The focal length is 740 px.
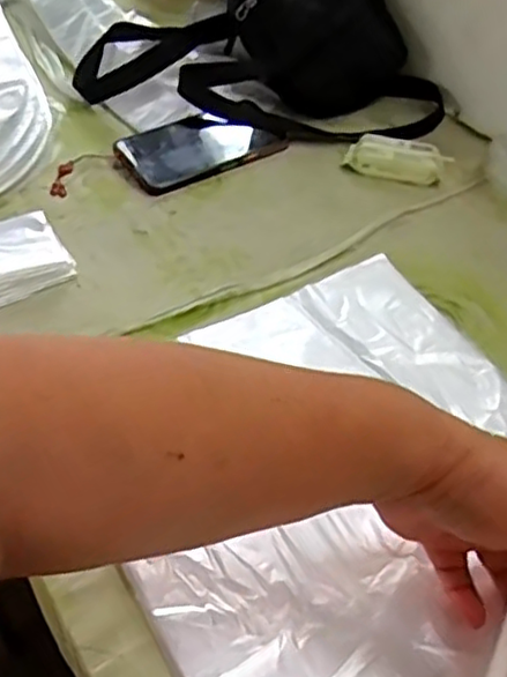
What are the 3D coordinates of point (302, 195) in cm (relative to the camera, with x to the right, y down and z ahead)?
(4.5, -13.1, 69.3)

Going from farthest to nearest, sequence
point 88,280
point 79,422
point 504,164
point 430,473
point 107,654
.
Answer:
1. point 504,164
2. point 88,280
3. point 107,654
4. point 430,473
5. point 79,422

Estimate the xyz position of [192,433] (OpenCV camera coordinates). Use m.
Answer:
(-0.023, 0.036, 0.279)

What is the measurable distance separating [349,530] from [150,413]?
0.726 feet

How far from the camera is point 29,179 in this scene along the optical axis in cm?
69.8

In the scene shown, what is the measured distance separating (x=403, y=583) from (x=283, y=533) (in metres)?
0.076

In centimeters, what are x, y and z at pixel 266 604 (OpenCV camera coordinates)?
(0.7, 15.1, 41.3)

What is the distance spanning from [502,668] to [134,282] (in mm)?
398

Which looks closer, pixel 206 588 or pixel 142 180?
pixel 206 588

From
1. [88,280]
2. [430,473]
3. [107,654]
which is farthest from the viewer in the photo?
[88,280]

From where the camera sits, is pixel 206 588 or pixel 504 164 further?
pixel 504 164

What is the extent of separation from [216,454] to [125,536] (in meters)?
0.049

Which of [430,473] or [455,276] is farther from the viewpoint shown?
[455,276]

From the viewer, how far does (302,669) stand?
0.390 metres

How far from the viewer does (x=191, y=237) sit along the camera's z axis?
65.5cm

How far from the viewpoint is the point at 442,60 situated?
0.795 metres

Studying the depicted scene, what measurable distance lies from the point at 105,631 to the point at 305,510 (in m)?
0.149

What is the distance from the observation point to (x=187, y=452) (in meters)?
0.277

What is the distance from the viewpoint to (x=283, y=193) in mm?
697

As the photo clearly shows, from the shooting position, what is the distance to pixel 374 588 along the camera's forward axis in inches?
16.74

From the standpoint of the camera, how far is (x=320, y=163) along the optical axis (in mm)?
732

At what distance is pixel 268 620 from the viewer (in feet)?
1.338

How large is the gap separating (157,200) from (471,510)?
44.4cm
